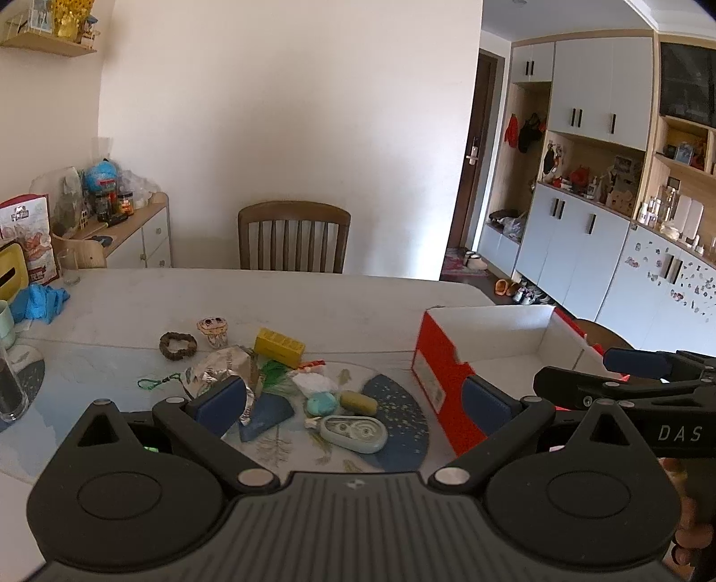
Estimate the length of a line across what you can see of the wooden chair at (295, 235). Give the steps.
Physical size ≈ 44.0 cm
Endpoints: (237, 233), (347, 238)
Size in the image = √((347 − 237)² + (238 − 233)²) = 110 px
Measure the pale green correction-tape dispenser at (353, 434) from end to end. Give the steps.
Physical size ≈ 8.1 cm
Endpoints: (319, 433), (387, 436)
Size in the image = √((387 − 319)² + (436 − 433)²) = 68 px
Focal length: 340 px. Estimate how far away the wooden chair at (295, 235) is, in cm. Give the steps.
Distance from the camera = focal length × physical size / size in the image = 340 × 44.0 / 110 = 136.0 cm
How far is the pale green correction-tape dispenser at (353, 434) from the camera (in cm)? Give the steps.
Distance from the camera = focal length × physical size / size in the image = 340 × 8.1 / 68 = 40.5 cm
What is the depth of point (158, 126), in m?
1.057
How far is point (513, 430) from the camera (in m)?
0.076
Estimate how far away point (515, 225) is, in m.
2.708
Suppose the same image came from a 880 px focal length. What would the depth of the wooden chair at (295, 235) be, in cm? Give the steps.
Distance from the camera = focal length × physical size / size in the image = 880 × 44.0 / 110 = 352.0 cm
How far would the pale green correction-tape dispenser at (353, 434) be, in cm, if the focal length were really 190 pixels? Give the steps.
Distance from the camera = focal length × physical size / size in the image = 190 × 8.1 / 68 = 22.6 cm
